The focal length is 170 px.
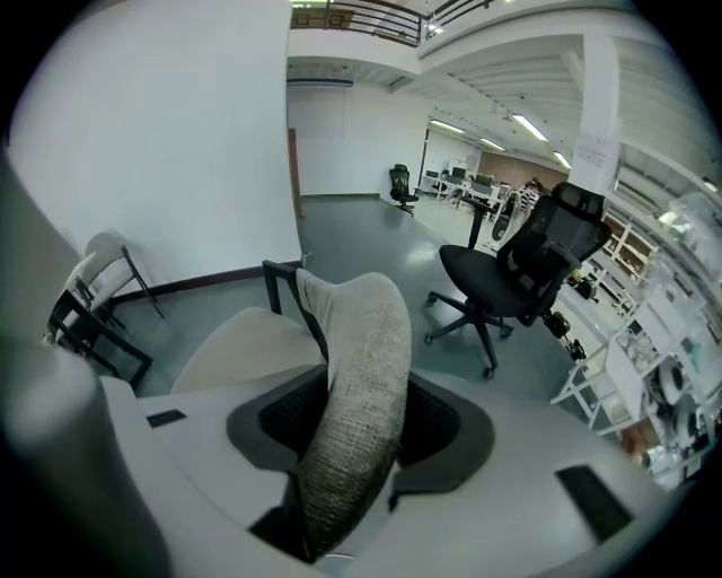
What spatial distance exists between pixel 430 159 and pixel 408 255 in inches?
232.80

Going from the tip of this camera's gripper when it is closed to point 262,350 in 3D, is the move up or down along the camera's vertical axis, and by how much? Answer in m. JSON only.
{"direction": "down", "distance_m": 0.104}

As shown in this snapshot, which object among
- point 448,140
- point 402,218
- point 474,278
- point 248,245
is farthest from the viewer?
point 448,140

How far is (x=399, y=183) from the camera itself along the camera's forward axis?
11.308 feet

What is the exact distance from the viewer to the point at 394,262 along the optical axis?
1589mm

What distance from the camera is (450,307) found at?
1.16 m

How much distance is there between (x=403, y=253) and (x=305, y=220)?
152.3cm

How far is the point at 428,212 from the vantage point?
13.020 ft

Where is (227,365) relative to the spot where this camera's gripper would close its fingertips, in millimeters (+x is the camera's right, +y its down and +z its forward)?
(-287, 125, 183)

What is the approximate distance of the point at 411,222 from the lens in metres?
2.57

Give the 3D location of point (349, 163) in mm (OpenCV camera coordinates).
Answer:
(-287, -2602, 3206)

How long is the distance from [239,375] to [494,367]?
108.0 centimetres

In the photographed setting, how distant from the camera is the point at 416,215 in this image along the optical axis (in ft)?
11.99

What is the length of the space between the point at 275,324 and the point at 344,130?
13.131 feet

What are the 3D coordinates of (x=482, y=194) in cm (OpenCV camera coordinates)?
(352.5, -261.5, 403.9)

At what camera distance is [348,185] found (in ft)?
11.51

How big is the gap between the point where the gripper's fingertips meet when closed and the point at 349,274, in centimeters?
130.1

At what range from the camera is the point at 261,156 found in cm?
82.4

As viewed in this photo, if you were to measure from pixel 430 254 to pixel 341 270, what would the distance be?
3.339ft

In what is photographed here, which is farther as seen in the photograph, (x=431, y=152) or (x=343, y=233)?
(x=431, y=152)

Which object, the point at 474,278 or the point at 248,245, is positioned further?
the point at 248,245

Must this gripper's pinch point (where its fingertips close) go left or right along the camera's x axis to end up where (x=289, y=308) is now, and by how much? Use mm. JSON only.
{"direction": "left", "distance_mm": 481}

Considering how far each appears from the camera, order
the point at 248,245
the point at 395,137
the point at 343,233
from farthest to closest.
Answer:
the point at 395,137 > the point at 343,233 > the point at 248,245

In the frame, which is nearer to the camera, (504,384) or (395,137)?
(504,384)

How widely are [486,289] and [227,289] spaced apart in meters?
1.70

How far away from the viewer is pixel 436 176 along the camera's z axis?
5.65m

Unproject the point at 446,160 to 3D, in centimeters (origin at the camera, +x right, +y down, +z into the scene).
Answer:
(325.0, -476.6, 534.0)
